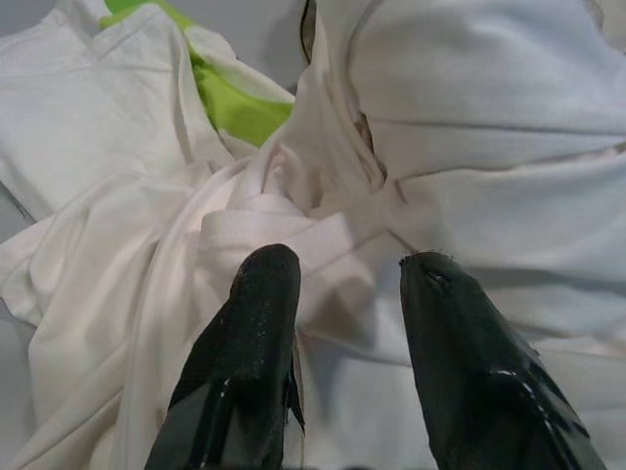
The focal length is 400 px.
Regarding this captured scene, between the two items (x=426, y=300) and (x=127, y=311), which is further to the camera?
(x=127, y=311)

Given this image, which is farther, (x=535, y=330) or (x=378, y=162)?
(x=378, y=162)

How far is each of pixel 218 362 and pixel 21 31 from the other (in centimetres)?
38.7

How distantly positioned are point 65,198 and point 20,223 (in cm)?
2.9

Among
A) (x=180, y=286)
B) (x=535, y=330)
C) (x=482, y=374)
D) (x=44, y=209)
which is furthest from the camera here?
(x=44, y=209)

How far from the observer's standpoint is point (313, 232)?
0.131m

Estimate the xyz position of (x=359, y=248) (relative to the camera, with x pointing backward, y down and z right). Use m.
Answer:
(-0.129, 0.003, 0.014)

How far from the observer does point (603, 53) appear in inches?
4.38

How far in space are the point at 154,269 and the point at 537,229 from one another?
0.135 m

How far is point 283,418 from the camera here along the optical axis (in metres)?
0.071

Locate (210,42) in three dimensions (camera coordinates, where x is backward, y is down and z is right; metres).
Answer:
(-0.312, -0.153, -0.083)

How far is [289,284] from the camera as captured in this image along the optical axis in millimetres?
86

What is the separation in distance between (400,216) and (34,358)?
0.160 m

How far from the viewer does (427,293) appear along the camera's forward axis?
0.082 meters

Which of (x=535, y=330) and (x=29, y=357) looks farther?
(x=29, y=357)

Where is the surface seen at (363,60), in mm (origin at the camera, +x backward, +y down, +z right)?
(-117, -52, 14)

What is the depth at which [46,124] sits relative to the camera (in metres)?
0.252

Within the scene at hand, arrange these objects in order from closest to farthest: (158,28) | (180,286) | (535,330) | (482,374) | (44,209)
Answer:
1. (482,374)
2. (535,330)
3. (180,286)
4. (44,209)
5. (158,28)

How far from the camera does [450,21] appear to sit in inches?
3.74

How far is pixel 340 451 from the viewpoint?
0.416 ft

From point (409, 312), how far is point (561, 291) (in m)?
0.049

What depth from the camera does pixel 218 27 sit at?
1.144ft

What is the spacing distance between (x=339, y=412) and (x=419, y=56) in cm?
10.6
